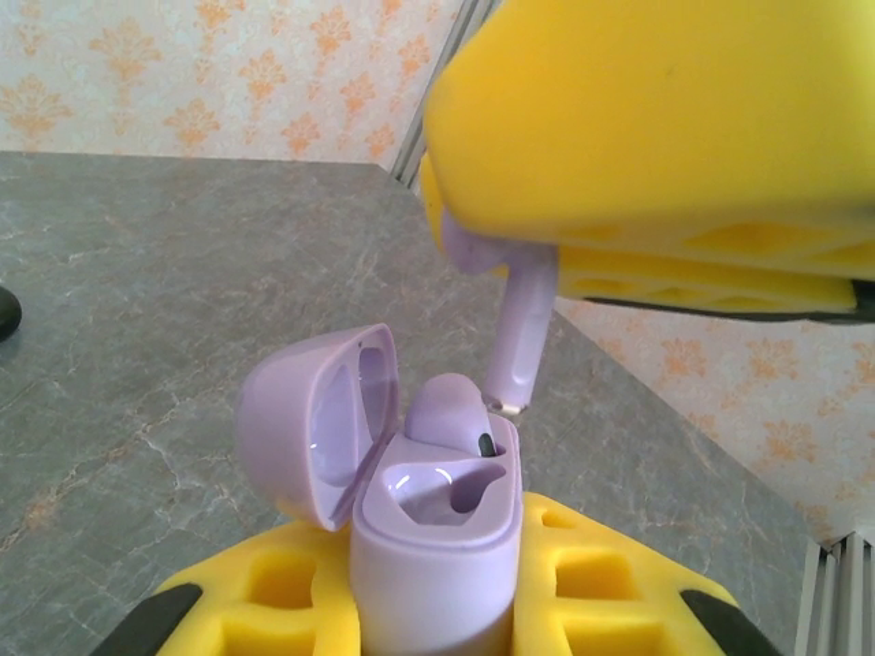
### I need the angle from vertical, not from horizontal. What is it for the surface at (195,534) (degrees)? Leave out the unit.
90

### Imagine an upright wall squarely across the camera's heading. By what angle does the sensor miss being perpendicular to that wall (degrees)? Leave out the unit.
58

